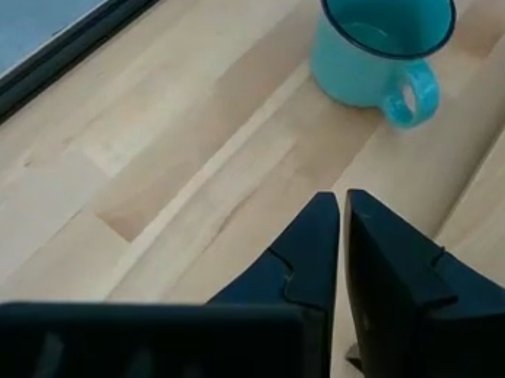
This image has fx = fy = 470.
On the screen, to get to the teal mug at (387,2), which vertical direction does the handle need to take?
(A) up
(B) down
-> (A) up
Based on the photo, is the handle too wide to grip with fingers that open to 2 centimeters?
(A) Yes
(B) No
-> (A) Yes
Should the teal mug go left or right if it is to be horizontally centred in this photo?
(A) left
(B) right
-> (A) left
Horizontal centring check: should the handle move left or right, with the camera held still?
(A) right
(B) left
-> (B) left
